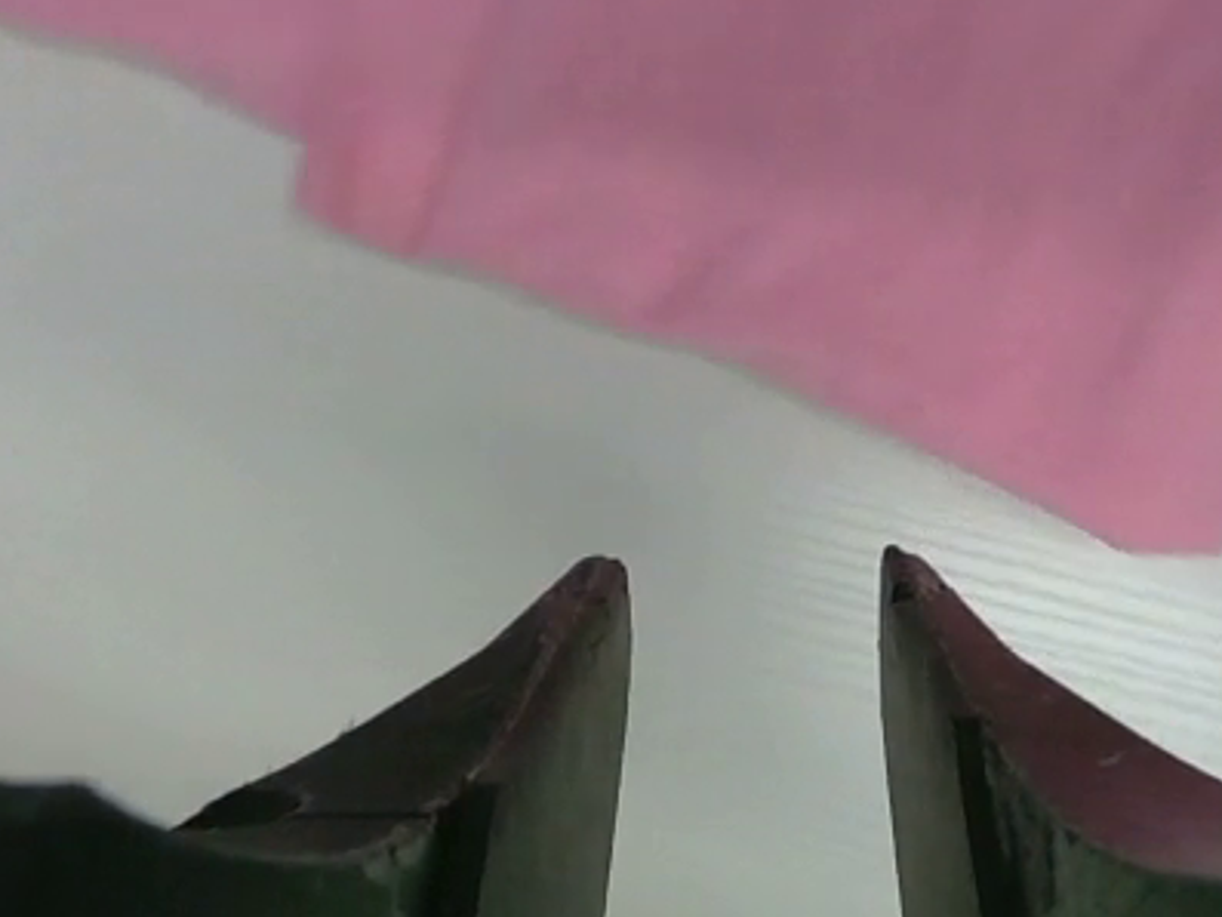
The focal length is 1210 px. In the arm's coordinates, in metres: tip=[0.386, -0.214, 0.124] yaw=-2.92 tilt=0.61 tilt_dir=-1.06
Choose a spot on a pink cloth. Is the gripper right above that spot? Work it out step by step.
Pink cloth: at (912, 32)
Spot straight below the gripper: (853, 384)
Error right in the image ≈ 0.010 m
Error up in the image ≈ 0.068 m
Image right, in the arm's axes = (cos(yaw), sin(yaw)) = (cos(-2.92), sin(-2.92)) = (-0.976, -0.220)
Image up, in the arm's axes = (-sin(yaw), cos(yaw)) = (0.220, -0.976)
Move = error right × image right + error up × image up = 0.010 × (-0.976, -0.220) + 0.068 × (0.220, -0.976) = (0.005, -0.069) m
Goal = tip + move = (0.386, -0.214) + (0.005, -0.069) = (0.391, -0.283) m
Distance to move = √(0.005² + (-0.069)²) = 0.069 m
Lined up (within 0.02 m)? 0.069 ≥ 0.02, so no
